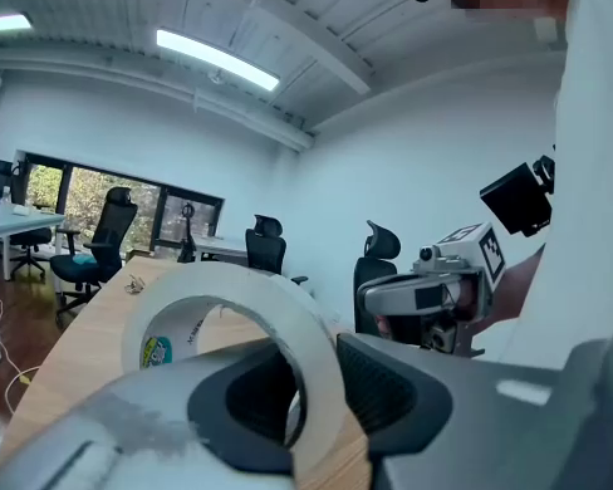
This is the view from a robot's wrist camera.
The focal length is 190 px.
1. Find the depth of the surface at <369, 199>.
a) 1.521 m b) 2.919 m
a)
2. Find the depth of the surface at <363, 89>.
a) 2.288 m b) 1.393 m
b)
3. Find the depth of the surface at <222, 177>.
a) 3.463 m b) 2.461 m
b)
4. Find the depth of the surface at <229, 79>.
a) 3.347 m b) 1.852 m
b)
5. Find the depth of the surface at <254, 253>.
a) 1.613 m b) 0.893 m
a)
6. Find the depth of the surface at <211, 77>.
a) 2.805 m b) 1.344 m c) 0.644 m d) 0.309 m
b)
